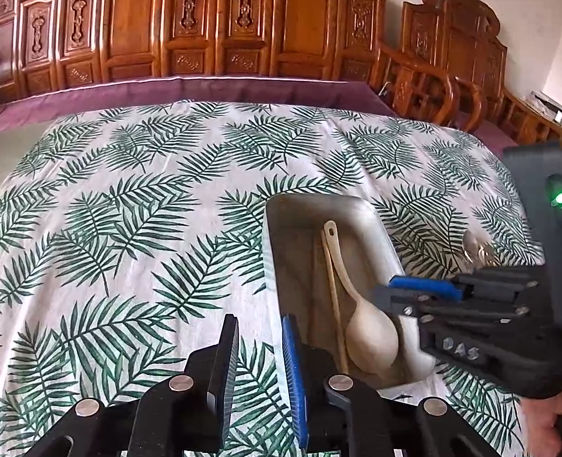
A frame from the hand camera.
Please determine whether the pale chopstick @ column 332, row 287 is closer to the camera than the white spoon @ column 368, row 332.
no
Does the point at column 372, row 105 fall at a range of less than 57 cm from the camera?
no
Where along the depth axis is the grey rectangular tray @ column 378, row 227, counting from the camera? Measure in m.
roughly 0.315 m
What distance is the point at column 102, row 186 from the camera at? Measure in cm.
roughly 38.1 cm
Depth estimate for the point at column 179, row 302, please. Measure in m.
roughly 0.275 m
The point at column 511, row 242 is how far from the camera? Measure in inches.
roughly 16.6 in
